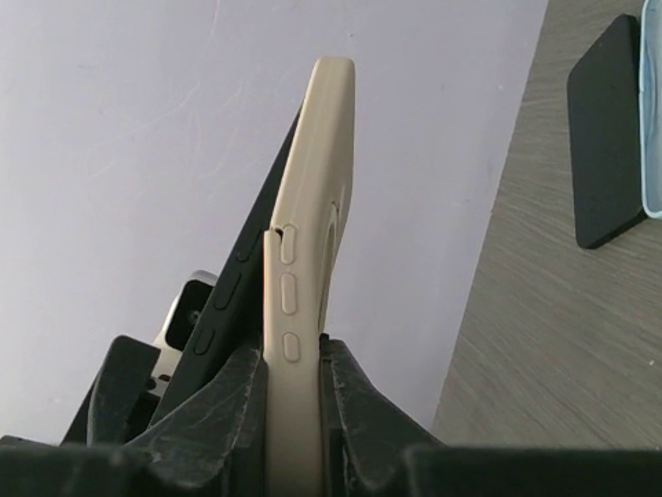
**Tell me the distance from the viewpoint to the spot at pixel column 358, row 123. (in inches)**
Roughly 24.7 in.

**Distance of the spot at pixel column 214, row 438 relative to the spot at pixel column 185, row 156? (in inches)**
Roughly 22.2 in.

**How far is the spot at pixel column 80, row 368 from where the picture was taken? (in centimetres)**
Roughly 64.8 cm.

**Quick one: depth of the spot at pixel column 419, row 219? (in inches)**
Roughly 25.9 in.

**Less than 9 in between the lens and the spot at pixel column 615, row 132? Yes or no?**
No.

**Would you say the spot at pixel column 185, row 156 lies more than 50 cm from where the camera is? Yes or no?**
Yes.

